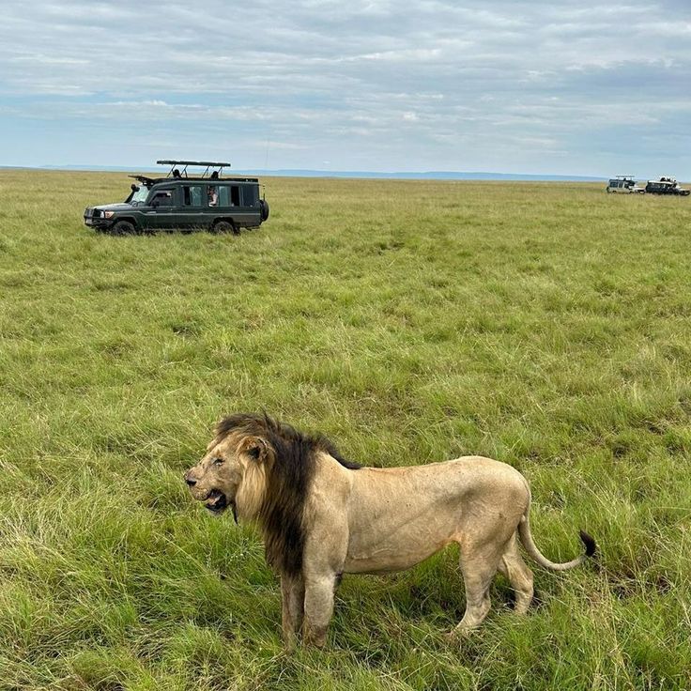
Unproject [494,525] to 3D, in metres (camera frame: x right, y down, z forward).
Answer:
(0.65, 0.79, 2.67)

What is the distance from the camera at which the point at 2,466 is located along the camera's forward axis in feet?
14.4

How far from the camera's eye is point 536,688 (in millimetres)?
2469

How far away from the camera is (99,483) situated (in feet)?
13.6

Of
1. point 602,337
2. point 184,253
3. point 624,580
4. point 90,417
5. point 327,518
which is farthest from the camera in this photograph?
point 184,253

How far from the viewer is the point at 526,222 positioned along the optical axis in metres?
21.2

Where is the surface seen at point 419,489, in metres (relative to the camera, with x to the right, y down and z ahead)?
(0.33, 0.64, 2.71)

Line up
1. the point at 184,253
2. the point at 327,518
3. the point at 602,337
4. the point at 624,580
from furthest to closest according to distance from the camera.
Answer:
the point at 184,253, the point at 602,337, the point at 624,580, the point at 327,518

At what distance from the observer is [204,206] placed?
17688 mm

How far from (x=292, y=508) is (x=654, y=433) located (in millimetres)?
3849

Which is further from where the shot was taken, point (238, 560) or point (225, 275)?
point (225, 275)

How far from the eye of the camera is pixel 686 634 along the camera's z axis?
8.54 ft

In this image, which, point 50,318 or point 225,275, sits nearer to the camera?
point 50,318

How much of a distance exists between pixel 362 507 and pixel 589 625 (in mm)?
1092

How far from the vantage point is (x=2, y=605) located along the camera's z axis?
9.58 feet

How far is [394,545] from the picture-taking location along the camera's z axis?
8.82 ft

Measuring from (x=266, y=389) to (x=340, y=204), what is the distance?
26.2 metres

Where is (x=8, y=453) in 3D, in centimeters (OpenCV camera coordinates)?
(-253, 82, 457)

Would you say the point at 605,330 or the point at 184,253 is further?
the point at 184,253

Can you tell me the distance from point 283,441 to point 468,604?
45.2 inches

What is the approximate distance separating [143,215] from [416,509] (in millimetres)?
15850

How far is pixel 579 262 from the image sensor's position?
13.4 m

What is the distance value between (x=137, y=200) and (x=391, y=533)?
1688cm
